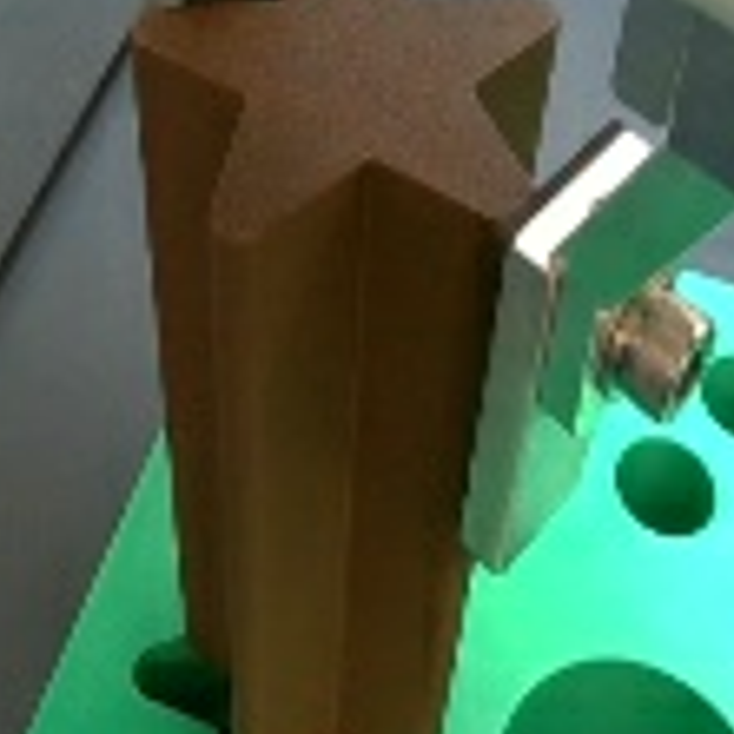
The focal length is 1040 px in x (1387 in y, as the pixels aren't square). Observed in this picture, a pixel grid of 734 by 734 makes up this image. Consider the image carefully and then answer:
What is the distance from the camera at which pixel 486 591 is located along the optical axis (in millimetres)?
212

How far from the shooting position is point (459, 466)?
13.2 centimetres

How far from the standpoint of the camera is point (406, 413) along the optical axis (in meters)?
0.132

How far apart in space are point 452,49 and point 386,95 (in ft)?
0.040

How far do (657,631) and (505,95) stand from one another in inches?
4.17

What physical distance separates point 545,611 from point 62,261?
0.635 ft

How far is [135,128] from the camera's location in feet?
1.229

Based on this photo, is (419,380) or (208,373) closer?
(419,380)

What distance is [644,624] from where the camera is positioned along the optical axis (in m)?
0.210

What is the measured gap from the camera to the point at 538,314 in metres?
0.111

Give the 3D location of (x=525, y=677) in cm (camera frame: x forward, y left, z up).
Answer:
(20.1, -3.1, -4.6)

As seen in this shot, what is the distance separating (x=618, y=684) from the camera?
0.208 m

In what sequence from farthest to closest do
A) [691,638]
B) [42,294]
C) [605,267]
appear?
[42,294] > [691,638] > [605,267]

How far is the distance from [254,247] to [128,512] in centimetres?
11.8

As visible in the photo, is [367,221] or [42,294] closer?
[367,221]

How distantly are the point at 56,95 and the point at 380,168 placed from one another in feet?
0.890

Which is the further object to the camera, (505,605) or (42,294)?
(42,294)

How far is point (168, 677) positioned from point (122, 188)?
0.597ft

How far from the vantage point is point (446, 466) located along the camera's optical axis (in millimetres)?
133

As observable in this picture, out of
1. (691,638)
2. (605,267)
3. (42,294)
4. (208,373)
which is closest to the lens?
(605,267)

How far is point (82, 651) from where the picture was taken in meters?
0.198

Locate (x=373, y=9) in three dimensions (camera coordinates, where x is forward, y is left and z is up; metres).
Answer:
(0.138, -0.001, 0.034)

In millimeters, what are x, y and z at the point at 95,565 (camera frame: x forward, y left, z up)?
(269, 72, -39)
